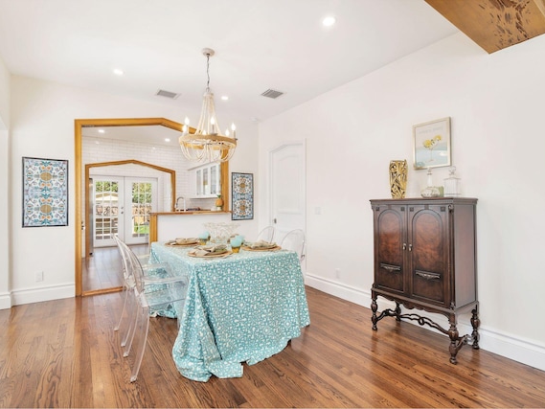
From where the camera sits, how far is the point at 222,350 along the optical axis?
6.99 ft

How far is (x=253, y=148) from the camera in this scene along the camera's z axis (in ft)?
17.5

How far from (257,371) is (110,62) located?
133 inches

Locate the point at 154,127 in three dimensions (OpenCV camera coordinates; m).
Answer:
(-2.13, -1.39, 5.24)

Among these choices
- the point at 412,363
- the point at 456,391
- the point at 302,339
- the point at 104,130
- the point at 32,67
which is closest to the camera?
the point at 456,391

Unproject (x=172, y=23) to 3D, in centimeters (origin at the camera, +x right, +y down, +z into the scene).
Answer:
(-85, -155, 247)

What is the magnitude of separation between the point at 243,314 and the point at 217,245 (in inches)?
27.4

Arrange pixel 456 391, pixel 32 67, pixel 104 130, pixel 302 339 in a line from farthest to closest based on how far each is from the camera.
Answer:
1. pixel 104 130
2. pixel 32 67
3. pixel 302 339
4. pixel 456 391

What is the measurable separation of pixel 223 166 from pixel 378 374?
12.7ft

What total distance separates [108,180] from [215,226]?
6067mm

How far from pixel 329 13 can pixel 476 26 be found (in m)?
1.07

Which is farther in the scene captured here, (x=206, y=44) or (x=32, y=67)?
(x=32, y=67)

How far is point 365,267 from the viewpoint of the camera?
11.3ft

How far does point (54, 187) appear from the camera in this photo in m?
3.73

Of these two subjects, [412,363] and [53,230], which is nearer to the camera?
[412,363]

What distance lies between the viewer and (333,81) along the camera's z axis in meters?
3.65

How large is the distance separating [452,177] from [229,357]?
2392 millimetres

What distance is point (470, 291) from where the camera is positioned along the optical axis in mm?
2435

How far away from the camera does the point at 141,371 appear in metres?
2.08

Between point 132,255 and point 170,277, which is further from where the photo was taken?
point 170,277

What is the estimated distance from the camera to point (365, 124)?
3473mm

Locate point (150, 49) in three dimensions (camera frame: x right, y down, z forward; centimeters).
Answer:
(-121, -154, 288)

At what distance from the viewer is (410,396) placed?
1.81 metres
